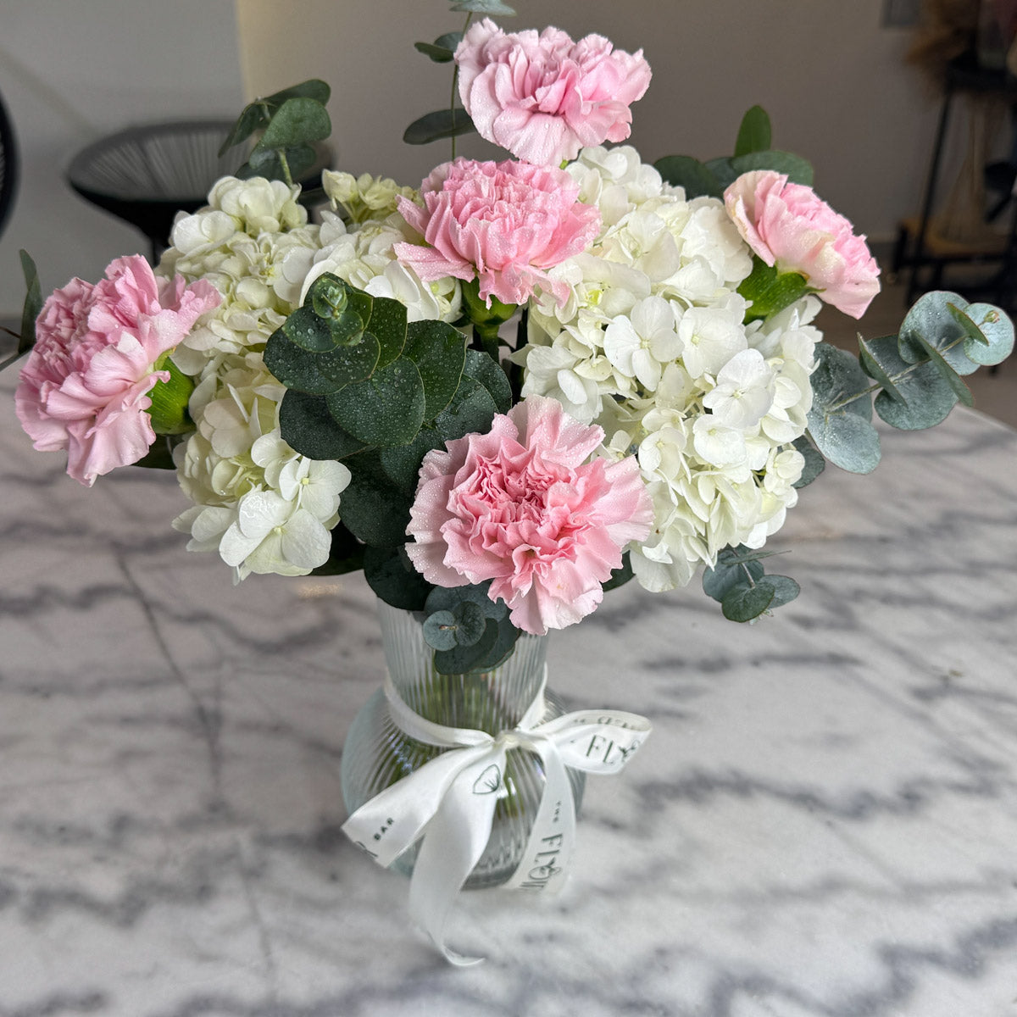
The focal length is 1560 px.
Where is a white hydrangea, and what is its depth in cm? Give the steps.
Pixel: (675, 366)
Endpoints: (605, 149), (733, 543)
Size in pixels = √((733 − 605)² + (543 − 149)²) = 414 px
Actual size ≈ 15.1 cm
Distance from the camera = focal length × actual size ÷ size in pixels = 1560 × 15.1 ÷ 414 = 56.9 cm
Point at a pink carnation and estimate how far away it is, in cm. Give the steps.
Pixel: (529, 514)
Endpoints: (411, 512), (651, 518)
Size in pixels = √((651 − 411)² + (518 − 512)²) = 240 px
Actual size ≈ 8.4 cm
Distance from the camera = focal length × actual size ÷ size in pixels = 1560 × 8.4 ÷ 240 = 54.6 cm
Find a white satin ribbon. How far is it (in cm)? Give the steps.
Pixel: (477, 793)
Endpoints: (380, 864), (641, 717)
Size in pixels = √((641 − 380)² + (864 − 717)²) = 300 px
Actual size ≈ 13.3 cm
Distance from the camera = focal length × actual size ÷ size in pixels = 1560 × 13.3 ÷ 300 = 69.2 cm
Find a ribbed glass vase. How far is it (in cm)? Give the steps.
Pixel: (453, 708)
Endpoints: (378, 601), (523, 849)
Size in pixels = √((523 − 378)² + (849 − 601)²) = 287 px
Actual size ≈ 13.2 cm
Distance from the camera = focal length × actual size ÷ size in pixels = 1560 × 13.2 ÷ 287 = 71.7 cm
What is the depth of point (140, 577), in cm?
89.2
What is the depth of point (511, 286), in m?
0.548
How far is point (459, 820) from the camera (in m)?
0.688
